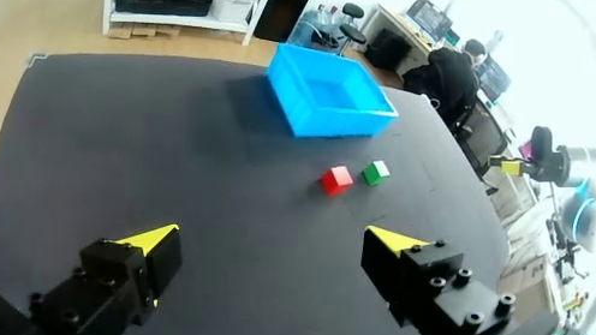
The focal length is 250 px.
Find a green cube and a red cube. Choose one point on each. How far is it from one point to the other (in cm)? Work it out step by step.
Green cube: at (377, 172), depth ≈ 39.3 cm
Red cube: at (335, 180), depth ≈ 34.4 cm
Offset across the image ≈ 8.7 cm
Depth offset = 39.3 - 34.4 = 4.9 cm
Straight-line distance = √(offset across the image² + depth offset²) = √(8.7² + 4.9²) = 10.0 cm
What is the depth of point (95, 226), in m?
0.201
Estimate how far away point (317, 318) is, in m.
0.232
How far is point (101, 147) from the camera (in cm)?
25.3
